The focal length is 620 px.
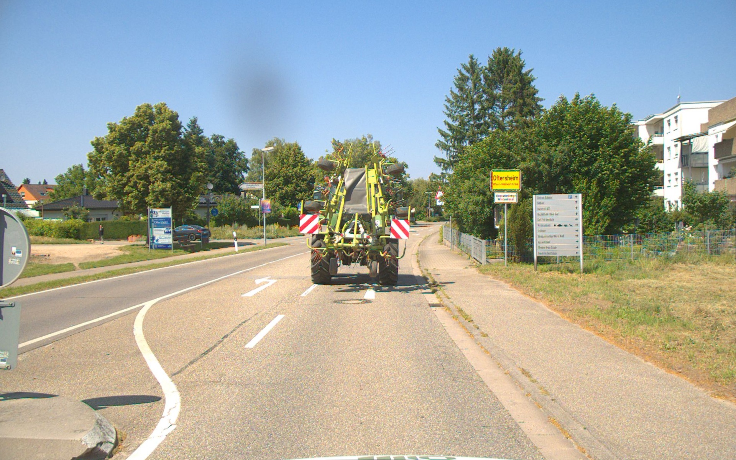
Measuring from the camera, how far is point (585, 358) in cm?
703

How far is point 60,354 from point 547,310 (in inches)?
296

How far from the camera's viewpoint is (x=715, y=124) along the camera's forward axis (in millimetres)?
49651

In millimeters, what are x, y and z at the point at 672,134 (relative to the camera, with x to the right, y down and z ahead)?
(31299, -9177, 64943)

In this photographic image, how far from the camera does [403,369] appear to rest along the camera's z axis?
6.76 m

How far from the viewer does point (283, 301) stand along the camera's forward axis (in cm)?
1278

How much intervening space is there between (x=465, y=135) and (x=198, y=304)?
5802cm

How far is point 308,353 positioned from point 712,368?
175 inches

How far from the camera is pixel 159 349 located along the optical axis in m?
7.78

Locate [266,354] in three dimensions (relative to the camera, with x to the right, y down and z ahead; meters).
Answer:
(-1.31, 1.49, 7.55)

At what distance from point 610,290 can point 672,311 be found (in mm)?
3742

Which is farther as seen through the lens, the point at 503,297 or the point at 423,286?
the point at 423,286

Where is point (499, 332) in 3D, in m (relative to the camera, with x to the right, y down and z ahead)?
(1.81, 1.46, 8.93)

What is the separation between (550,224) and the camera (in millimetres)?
18777

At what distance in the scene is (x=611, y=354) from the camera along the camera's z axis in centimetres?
719

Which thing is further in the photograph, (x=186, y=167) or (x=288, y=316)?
(x=186, y=167)

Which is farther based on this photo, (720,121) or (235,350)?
(720,121)

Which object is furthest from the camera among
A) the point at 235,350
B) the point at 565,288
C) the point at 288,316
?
the point at 565,288

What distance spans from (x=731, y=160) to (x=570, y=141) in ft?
87.6

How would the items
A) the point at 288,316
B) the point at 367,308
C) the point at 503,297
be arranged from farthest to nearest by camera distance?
the point at 503,297, the point at 367,308, the point at 288,316

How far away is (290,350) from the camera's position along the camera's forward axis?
25.6 feet

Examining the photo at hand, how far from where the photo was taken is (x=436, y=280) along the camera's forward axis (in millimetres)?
17003

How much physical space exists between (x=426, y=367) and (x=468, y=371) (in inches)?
18.9
